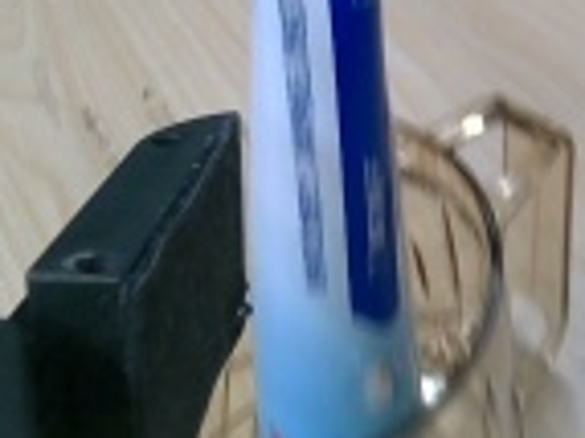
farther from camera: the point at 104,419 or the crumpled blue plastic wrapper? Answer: I can't tell, because I don't see any crumpled blue plastic wrapper.
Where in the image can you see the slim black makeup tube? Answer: I can't answer that: there isn't a slim black makeup tube in the photo.
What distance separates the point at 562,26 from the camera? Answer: Roughly 31.6 cm
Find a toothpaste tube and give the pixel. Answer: 329,30
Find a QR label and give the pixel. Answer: I can't see the QR label here.
